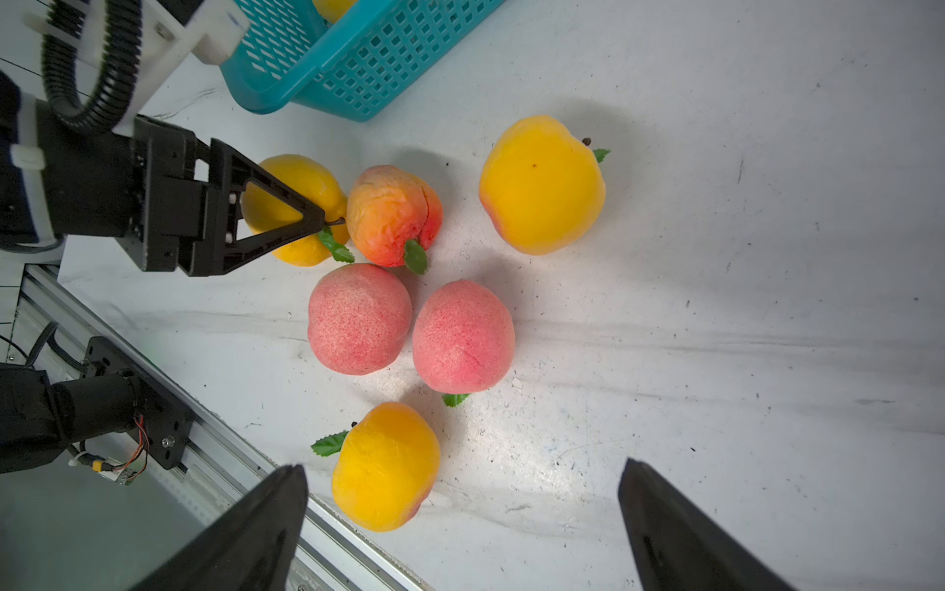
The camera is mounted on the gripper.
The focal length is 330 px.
To aim the arm at the teal basket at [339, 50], jog it 0.07 m to the left and 0.12 m up.
The distance from the fingertips to the pink-orange peach at [464, 333] is 0.11 m.
Depth-wise, along the approach, the teal basket lies in front of the fingers by 0.17 m.
